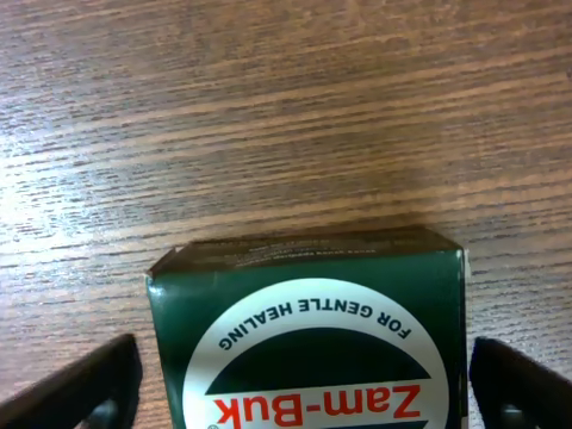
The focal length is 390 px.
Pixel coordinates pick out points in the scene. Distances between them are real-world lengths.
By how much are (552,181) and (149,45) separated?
0.11 meters

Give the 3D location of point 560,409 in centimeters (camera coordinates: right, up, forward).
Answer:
(4.5, -3.2, 6.0)

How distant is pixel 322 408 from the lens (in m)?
0.08

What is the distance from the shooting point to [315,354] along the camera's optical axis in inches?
3.00

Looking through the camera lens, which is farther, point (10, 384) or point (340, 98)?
point (10, 384)

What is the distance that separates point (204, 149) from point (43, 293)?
0.199 ft

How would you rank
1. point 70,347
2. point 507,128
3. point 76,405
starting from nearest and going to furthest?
1. point 76,405
2. point 507,128
3. point 70,347

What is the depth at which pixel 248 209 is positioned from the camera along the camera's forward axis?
4.03 inches

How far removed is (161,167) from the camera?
10.3 cm

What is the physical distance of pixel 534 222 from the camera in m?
0.10

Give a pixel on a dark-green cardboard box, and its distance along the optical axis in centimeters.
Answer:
(309, 297), 7.5 centimeters

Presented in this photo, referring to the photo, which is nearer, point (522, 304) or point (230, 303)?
point (230, 303)

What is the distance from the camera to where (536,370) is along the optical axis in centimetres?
7.0

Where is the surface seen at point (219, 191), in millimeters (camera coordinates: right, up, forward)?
(-17, 6, 102)

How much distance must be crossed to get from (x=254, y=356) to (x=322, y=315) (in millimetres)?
16

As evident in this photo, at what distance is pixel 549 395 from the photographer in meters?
0.06

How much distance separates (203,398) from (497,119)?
93mm

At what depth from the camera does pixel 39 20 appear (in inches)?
3.92
